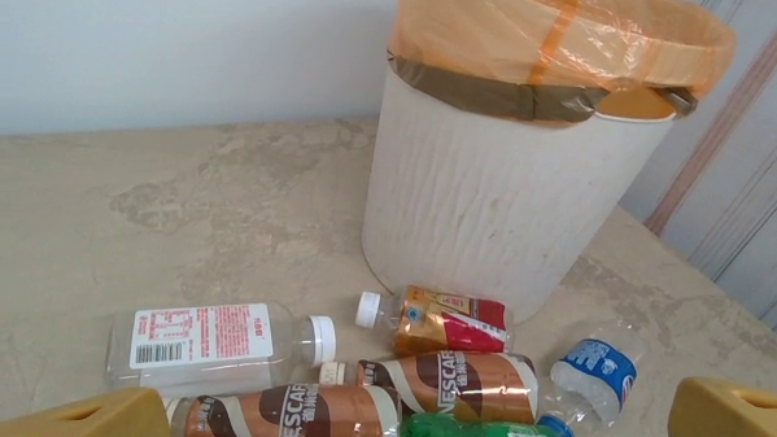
> Suppose the white label @ (171, 337) gets nudged to the right in the picture; would it end up more centred?
yes
> Which image half, left or right, should the arm drop a lid in so it is on the other side from the white label @ (171, 337)?
right
